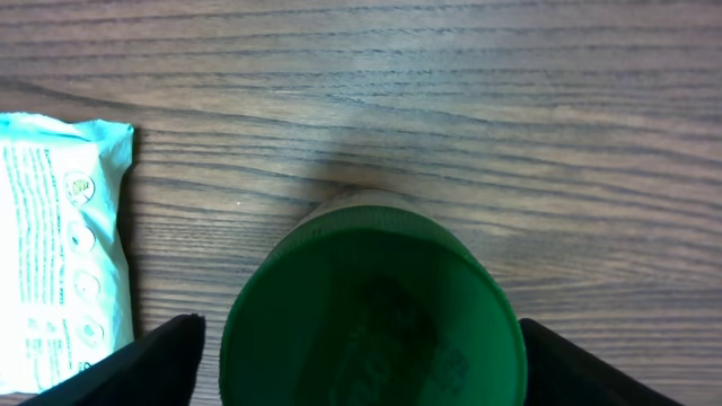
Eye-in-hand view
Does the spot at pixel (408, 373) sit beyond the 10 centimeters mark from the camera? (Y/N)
N.
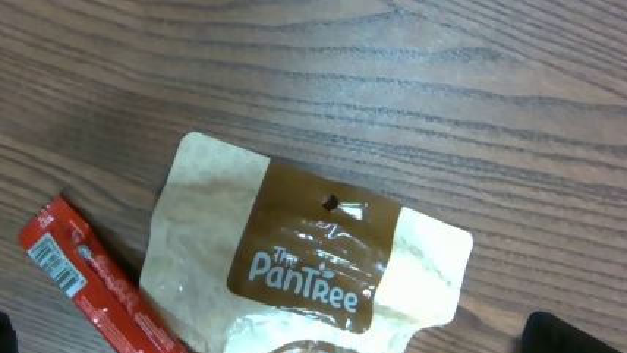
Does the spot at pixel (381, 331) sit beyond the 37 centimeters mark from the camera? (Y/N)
N.
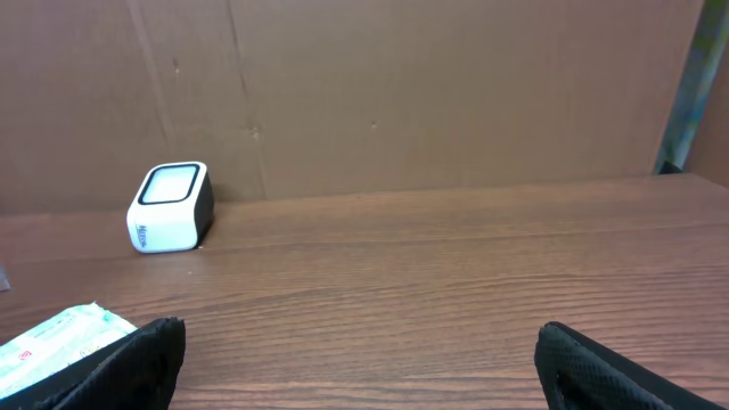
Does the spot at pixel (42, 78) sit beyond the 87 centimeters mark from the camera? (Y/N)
N.
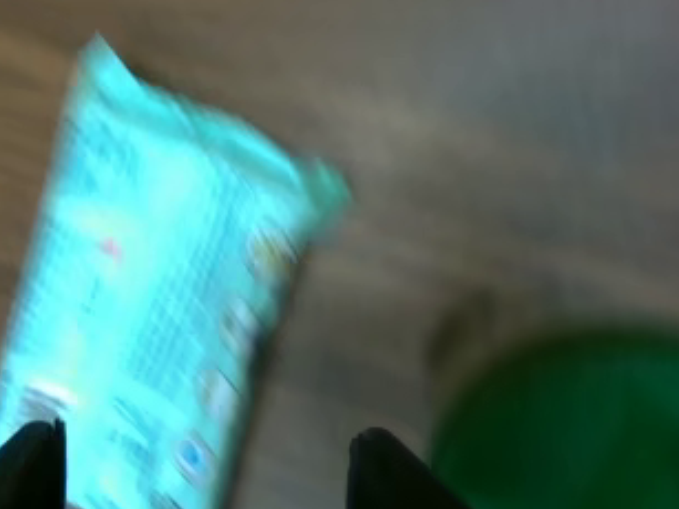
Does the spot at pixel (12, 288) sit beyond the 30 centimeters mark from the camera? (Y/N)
N.
